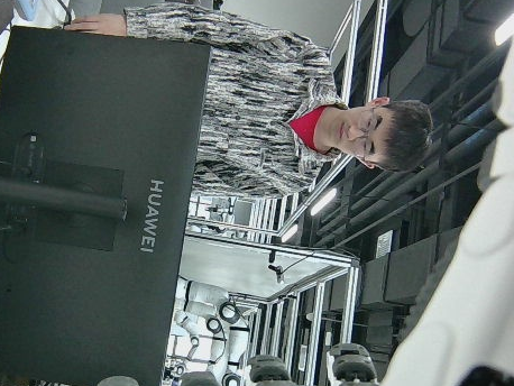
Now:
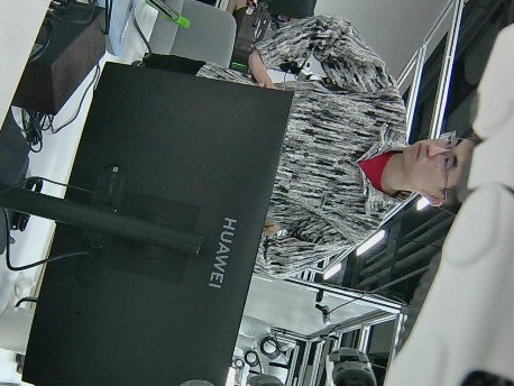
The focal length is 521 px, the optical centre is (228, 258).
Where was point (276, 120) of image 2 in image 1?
[196, 76]
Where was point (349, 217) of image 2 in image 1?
[286, 175]
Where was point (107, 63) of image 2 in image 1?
[15, 27]
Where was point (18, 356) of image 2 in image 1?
out of view
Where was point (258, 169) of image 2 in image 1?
[181, 128]
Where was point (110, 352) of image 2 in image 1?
[47, 327]
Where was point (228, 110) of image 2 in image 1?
[145, 69]
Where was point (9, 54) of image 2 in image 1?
out of view
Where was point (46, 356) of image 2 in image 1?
out of view
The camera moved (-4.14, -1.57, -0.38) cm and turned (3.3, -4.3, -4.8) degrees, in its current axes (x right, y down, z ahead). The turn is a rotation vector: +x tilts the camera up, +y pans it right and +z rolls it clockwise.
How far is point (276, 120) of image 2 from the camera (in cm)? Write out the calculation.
Same point in image 1: (196, 76)
Lens distortion: small
Corrected for the turn = (196, 76) rotated by (-3.3, 4.3, 4.8) degrees = (249, 109)
Disparity in x = 249 - 276 = -27 px
Pixels from centre = 249 - 228 = 21 px
Depth = (focal length × move right - pixels from centre × move ahead) / disparity = (521 × (-4.14) - 21 × (-0.38)) / (-27) = (-2156.94 - (-7.98)) / (-27) = -2148.96 / (-27) = 79.6 cm
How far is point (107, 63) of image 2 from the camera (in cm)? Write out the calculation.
Same point in image 1: (15, 27)
Lens distortion: small
Corrected for the turn = (15, 27) rotated by (-3.3, 4.3, 4.8) degrees = (81, 53)
Disparity in x = 81 - 107 = -26 px
Pixels from centre = 81 - 228 = -147 px
Depth = (focal length × move right - pixels from centre × move ahead) / disparity = (521 × (-4.14) - (-147) × (-0.38)) / (-26) = (-2156.94 - 55.86) / (-26) = -2212.8 / (-26) = 85.1 cm
